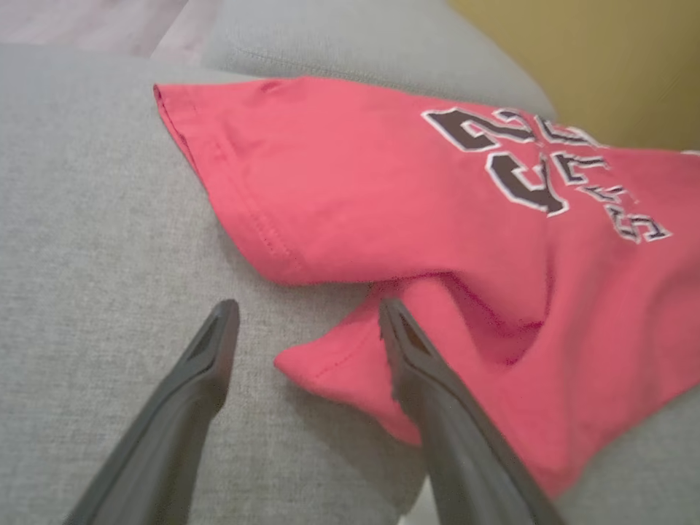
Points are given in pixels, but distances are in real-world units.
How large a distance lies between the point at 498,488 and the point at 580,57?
0.769 metres

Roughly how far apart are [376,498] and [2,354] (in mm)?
126

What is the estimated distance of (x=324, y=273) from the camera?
0.136 meters

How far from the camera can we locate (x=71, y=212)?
0.139 metres

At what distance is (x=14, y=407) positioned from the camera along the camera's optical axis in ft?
0.294

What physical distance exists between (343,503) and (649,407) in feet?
0.450

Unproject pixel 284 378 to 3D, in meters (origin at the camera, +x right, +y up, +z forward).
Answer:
(-0.023, -0.040, 0.120)

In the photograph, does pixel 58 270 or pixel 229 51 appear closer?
pixel 58 270

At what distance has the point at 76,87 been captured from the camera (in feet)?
0.692

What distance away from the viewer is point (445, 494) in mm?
66

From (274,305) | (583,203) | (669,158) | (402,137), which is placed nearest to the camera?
(274,305)

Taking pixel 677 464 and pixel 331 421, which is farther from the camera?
pixel 677 464

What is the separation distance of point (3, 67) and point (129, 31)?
52.14 inches

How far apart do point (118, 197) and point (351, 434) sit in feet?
0.465

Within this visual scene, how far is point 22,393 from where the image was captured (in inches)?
3.65

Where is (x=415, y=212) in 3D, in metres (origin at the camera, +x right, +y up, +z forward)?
(0.025, 0.020, 0.145)

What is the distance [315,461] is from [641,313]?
0.523 feet

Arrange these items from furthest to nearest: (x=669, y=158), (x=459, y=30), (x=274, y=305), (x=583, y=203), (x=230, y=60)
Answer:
(x=459, y=30) > (x=230, y=60) > (x=669, y=158) > (x=583, y=203) > (x=274, y=305)

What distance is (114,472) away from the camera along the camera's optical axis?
0.170 ft

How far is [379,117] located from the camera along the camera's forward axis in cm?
20.1

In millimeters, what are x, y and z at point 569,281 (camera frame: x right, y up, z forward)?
(92, -8, 160)

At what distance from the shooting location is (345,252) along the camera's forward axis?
0.441 feet

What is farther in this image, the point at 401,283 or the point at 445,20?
the point at 445,20
